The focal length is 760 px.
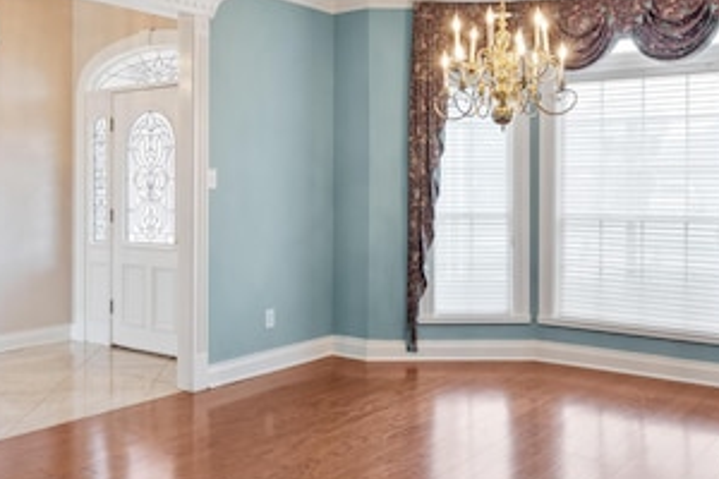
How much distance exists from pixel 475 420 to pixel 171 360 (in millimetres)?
2714

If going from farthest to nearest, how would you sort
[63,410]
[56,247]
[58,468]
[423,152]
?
1. [56,247]
2. [423,152]
3. [63,410]
4. [58,468]

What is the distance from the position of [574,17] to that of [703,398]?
277 cm

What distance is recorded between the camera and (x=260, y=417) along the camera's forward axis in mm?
4572

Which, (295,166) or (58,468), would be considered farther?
(295,166)

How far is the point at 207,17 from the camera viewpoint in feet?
16.6

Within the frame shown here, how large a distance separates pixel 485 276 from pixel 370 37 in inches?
80.9

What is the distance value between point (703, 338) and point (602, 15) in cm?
235

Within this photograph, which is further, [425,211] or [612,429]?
[425,211]

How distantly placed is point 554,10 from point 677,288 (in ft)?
7.19

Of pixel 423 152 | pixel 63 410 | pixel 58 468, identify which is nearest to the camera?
pixel 58 468

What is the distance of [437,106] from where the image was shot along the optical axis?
222 inches

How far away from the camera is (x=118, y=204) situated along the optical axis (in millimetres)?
6591

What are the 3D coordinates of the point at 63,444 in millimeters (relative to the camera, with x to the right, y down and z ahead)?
(-1559, 1081, 4134)

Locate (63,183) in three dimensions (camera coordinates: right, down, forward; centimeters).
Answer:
(-261, -51, 687)

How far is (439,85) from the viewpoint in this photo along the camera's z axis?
5689 mm

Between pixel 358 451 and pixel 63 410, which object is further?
pixel 63 410

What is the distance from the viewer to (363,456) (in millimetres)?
3901

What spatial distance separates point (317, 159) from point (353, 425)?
7.67 ft

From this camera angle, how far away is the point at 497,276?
19.4 ft

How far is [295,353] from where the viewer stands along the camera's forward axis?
586 centimetres

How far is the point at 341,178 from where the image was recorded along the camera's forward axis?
6.04 m

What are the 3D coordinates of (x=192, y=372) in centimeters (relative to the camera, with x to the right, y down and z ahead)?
(-109, 88, 512)
